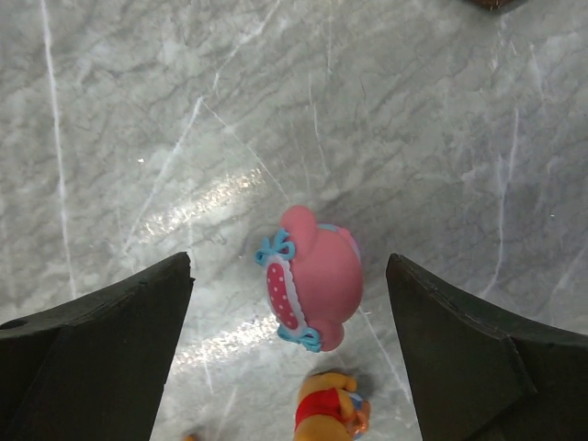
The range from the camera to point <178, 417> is 0.204 m.
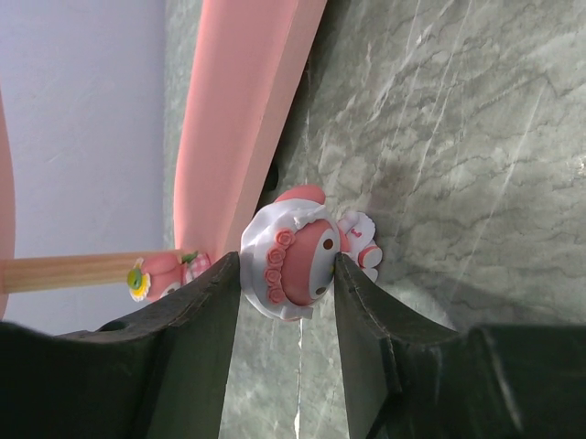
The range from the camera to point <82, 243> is 0.623 m.
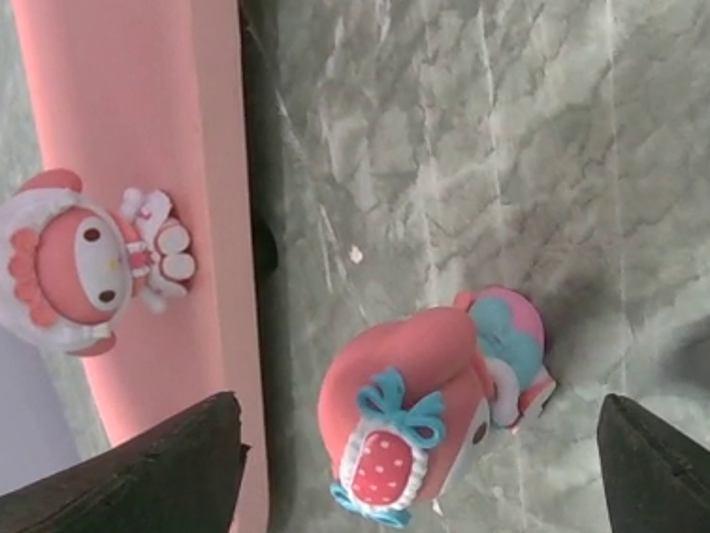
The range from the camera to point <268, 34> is 0.246 m.
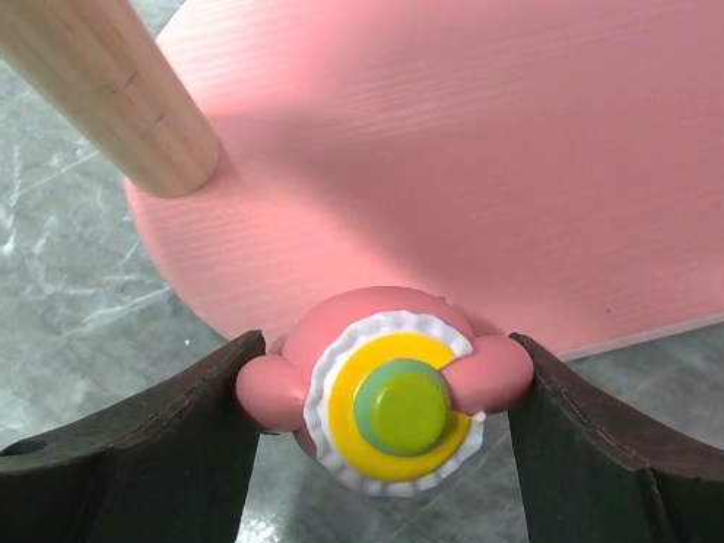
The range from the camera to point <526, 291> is 0.158 m.
